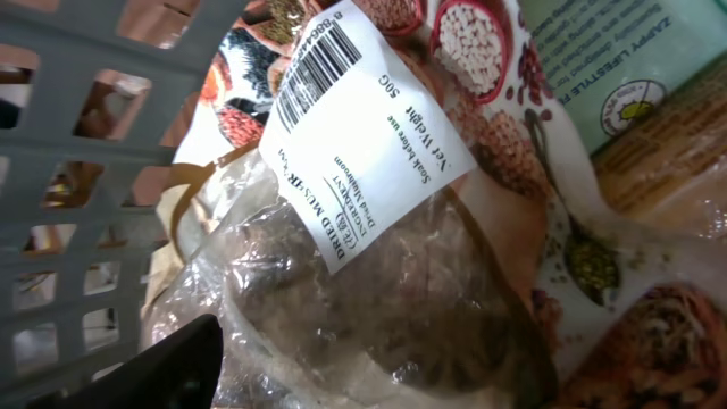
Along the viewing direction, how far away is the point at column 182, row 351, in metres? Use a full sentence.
The z-distance from the camera to the point at column 182, row 351 is 0.076 m.
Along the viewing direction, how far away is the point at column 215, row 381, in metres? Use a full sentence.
The z-distance from the camera to the point at column 215, row 381 is 0.093 m.
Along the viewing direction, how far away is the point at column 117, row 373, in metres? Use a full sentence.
The z-distance from the camera to the point at column 117, row 373 is 0.065 m.
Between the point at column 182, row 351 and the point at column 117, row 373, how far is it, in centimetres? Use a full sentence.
The real-world distance between the point at column 117, row 373 and the point at column 182, row 351 is approximately 1.3 cm.
